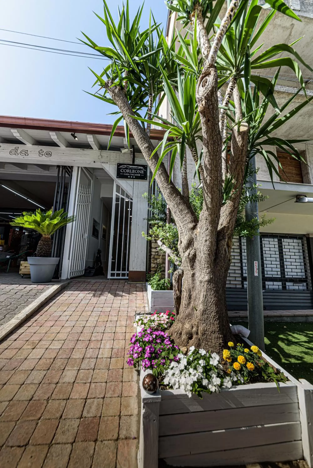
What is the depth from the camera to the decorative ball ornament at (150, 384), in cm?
132.5
